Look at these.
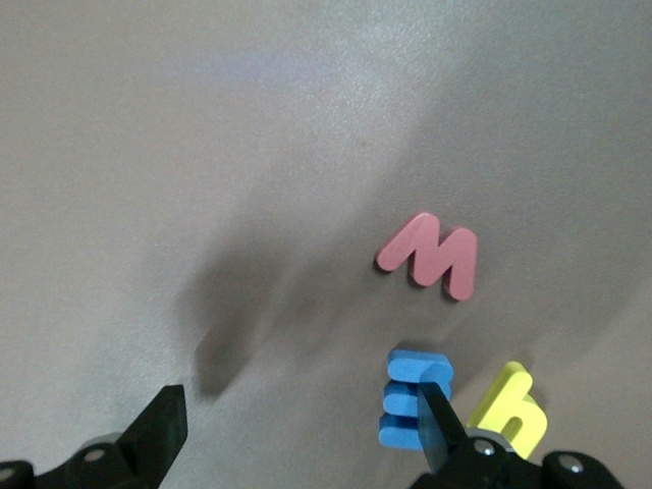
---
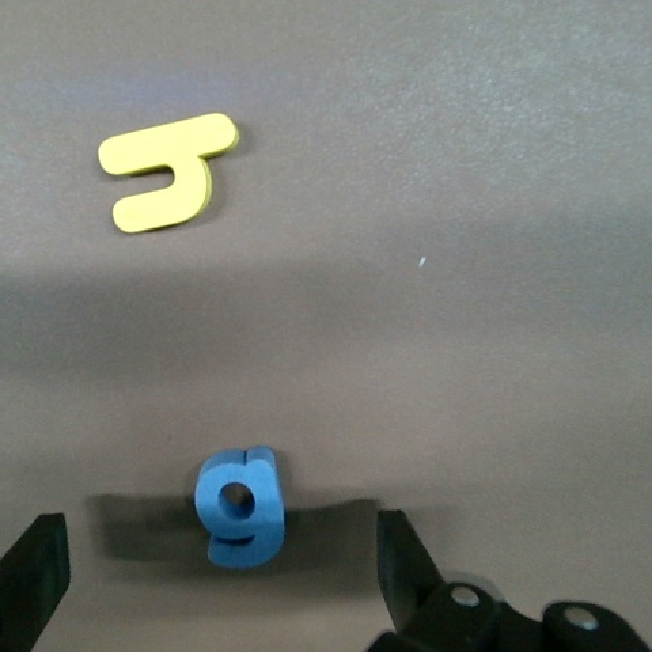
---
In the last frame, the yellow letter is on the left.
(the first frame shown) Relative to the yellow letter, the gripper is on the left.
